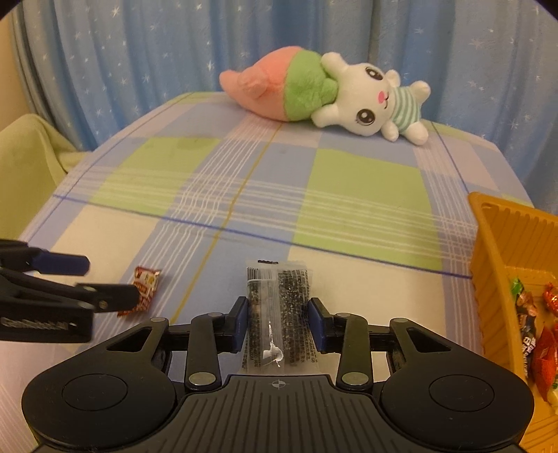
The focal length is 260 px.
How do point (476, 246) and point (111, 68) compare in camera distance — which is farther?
point (111, 68)

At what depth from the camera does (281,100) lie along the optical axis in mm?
351

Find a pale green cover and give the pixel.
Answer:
(28, 157)

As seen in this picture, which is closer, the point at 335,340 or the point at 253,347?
the point at 335,340

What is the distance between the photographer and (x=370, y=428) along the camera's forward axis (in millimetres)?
40

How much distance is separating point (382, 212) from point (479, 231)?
0.357ft

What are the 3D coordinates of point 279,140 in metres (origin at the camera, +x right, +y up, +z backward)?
(0.003, 0.149, -0.370)

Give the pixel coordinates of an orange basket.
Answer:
(488, 265)

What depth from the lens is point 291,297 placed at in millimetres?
145

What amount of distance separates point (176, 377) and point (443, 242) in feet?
0.890

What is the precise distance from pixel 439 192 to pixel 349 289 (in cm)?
19.8

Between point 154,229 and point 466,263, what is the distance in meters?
0.331

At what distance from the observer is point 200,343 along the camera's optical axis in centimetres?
7.5

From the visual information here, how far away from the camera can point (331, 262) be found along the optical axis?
0.227 metres

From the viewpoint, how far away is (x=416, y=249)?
23.1 centimetres

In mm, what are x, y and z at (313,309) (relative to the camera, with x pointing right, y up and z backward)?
(17, -33, -123)

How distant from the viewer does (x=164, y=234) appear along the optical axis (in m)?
0.256

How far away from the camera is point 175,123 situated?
0.446 meters
